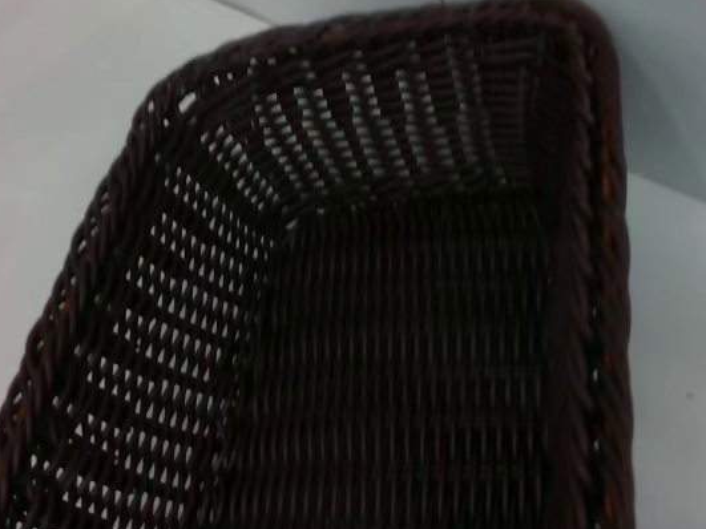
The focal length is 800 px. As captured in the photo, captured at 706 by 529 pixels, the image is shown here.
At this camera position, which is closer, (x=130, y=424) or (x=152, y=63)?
(x=130, y=424)

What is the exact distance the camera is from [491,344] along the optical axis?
342 millimetres

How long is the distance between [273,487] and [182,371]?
65mm

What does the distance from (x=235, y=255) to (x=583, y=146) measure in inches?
7.30

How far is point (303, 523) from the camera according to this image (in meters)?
0.328

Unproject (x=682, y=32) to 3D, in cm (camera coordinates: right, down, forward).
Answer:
(11.0, -7.7, 26.6)

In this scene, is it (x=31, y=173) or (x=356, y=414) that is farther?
(x=31, y=173)

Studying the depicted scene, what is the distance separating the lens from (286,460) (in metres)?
0.344

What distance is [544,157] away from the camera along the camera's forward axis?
348 mm

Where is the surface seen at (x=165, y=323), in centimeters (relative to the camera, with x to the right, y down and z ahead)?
(-8.2, 2.6, 35.5)

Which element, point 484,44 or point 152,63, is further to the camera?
point 152,63

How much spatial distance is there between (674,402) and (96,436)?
22.6 centimetres

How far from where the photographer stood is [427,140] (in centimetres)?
36.6

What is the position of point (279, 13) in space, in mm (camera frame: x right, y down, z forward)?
(-42, -145, 464)

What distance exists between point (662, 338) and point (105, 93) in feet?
1.181

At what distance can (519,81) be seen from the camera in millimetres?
319

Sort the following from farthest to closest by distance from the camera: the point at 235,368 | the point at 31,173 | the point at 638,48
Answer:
the point at 31,173
the point at 235,368
the point at 638,48

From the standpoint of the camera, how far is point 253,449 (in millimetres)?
352

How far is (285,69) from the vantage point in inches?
13.56

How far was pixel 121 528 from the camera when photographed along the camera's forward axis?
322 mm

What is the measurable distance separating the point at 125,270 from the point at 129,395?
5.2 centimetres

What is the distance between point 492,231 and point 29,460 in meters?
0.213

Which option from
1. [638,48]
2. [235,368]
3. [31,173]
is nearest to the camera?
[638,48]
